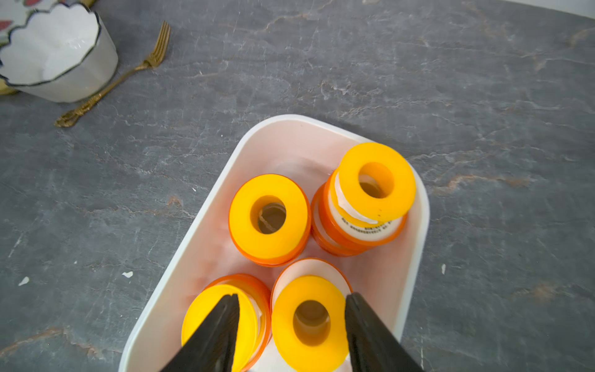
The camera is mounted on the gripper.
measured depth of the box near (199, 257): 179 millimetres.
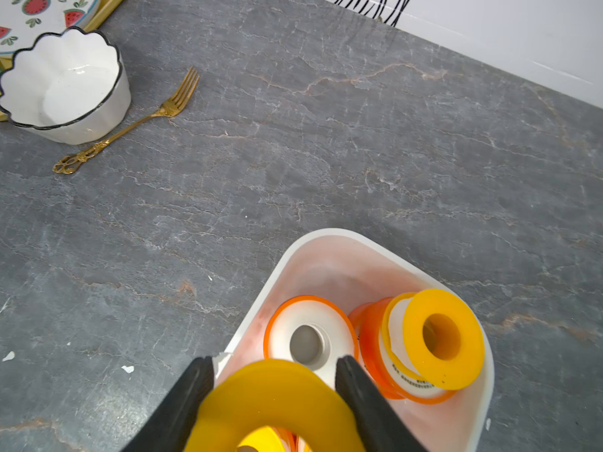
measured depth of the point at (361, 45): 365 millimetres.
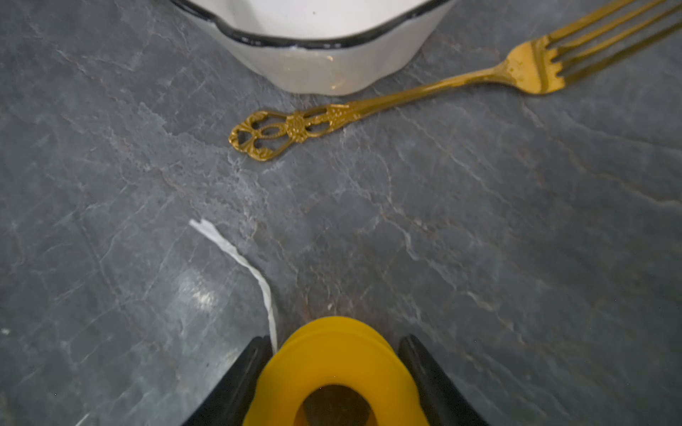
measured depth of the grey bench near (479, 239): 107 millimetres.
